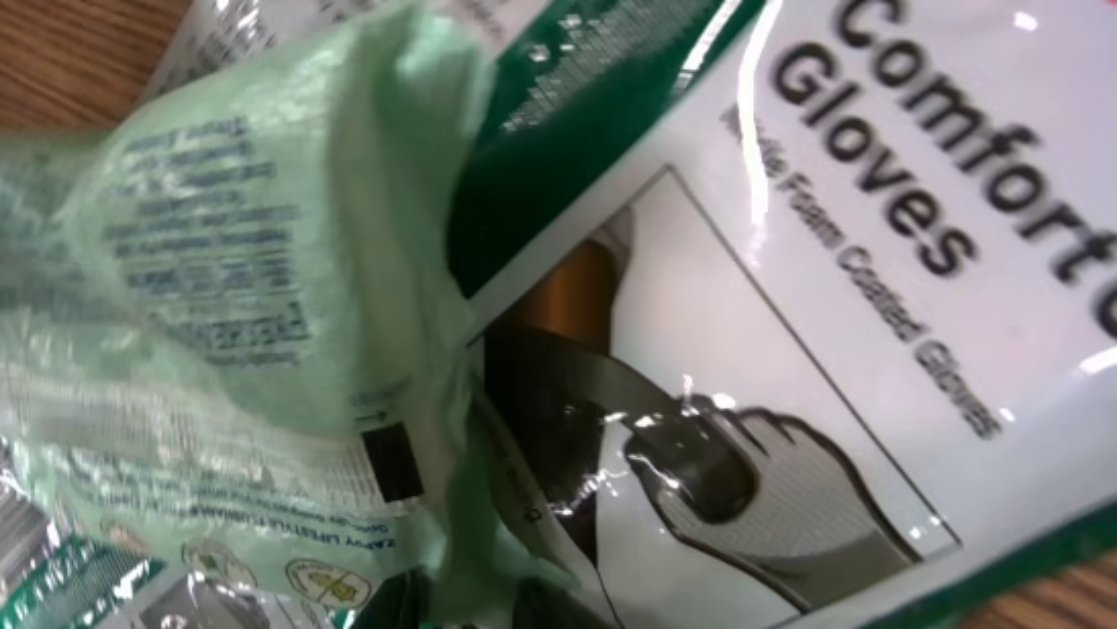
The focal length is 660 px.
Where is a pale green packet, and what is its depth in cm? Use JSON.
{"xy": [195, 315], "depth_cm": 7.6}
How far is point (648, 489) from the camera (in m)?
0.088
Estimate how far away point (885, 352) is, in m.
0.073
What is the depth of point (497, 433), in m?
0.097
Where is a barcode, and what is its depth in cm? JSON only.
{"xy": [21, 538], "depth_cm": 16.3}
